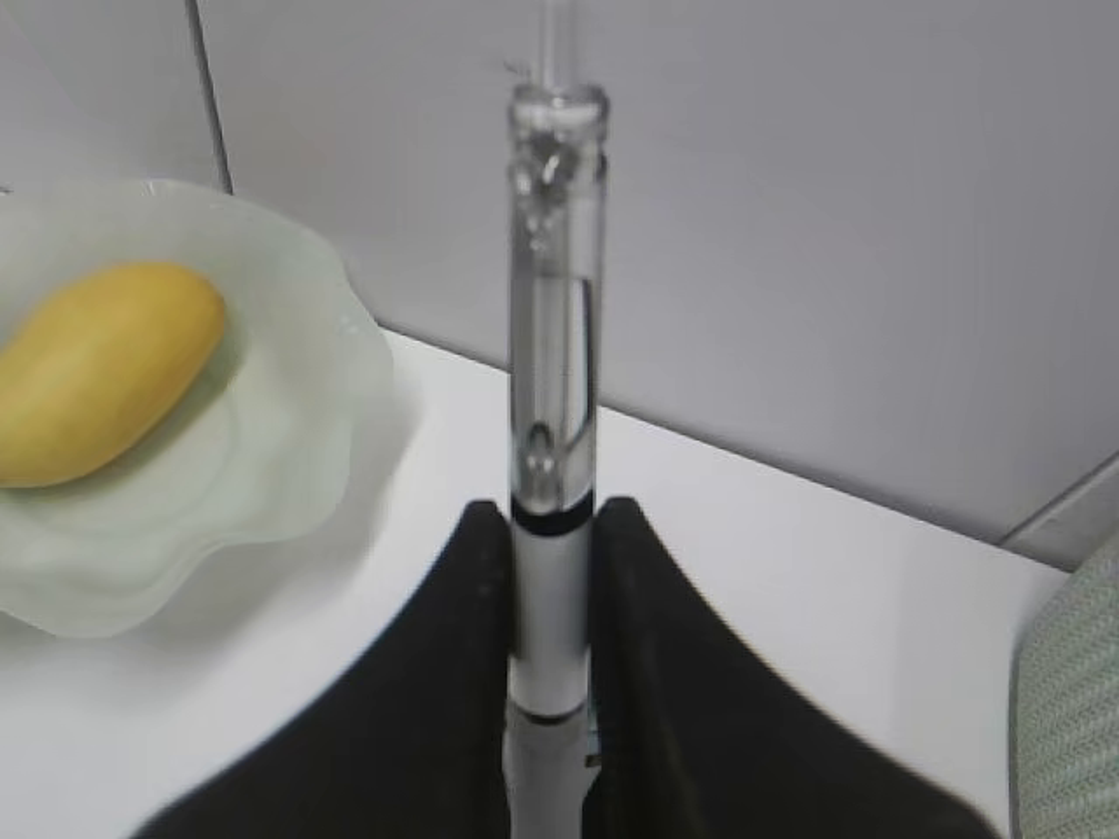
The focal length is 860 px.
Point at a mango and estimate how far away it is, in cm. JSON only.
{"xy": [97, 366], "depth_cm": 33.1}
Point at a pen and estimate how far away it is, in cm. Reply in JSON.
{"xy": [556, 402], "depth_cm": 9.3}
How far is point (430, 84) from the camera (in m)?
0.313
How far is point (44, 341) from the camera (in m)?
0.330
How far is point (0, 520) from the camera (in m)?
0.334
